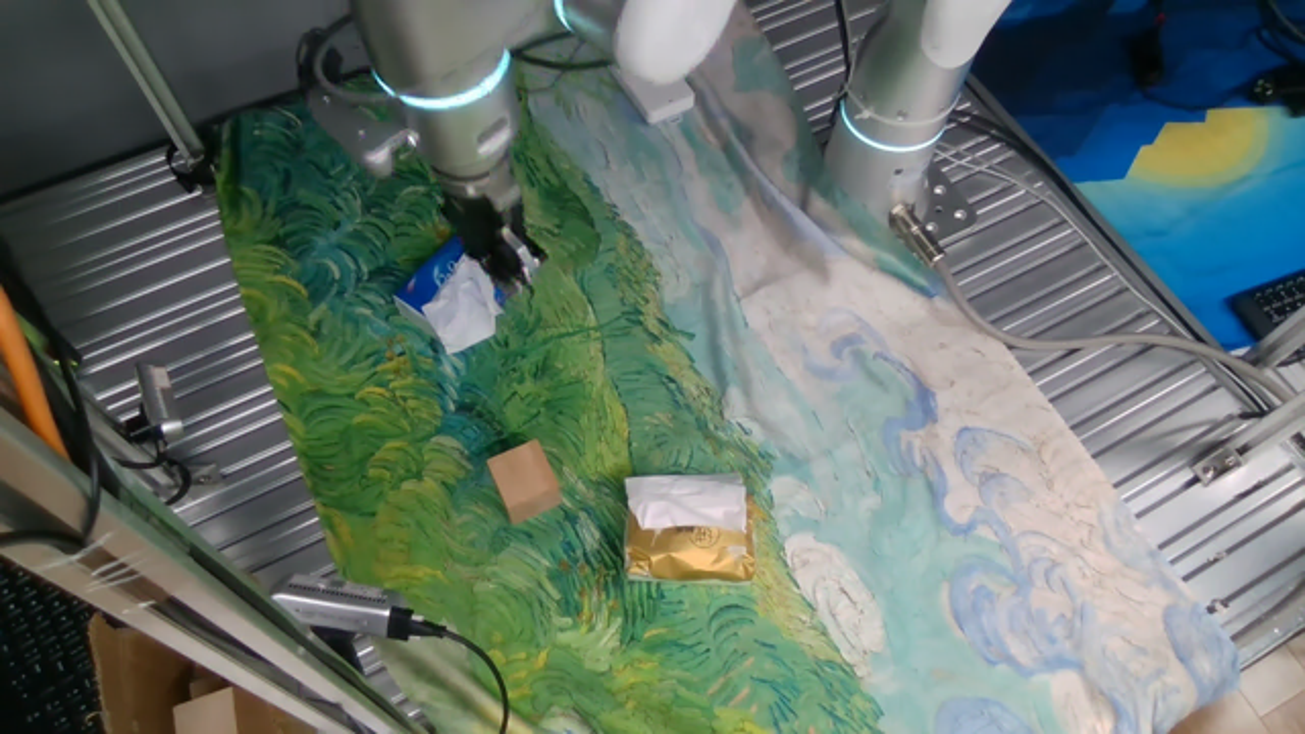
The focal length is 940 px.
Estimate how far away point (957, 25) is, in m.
0.907
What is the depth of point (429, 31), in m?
0.610
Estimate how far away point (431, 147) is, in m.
0.715
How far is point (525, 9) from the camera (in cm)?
63.7
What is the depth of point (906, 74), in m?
0.983
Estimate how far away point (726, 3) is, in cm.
63.1
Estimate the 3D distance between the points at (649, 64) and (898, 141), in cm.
52.9
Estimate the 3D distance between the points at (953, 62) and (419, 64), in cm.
58.4
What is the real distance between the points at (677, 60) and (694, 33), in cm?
2.0
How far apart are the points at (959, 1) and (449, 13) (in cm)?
51.1
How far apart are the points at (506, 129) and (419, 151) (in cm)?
7.0
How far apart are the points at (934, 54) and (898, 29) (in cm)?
4.5
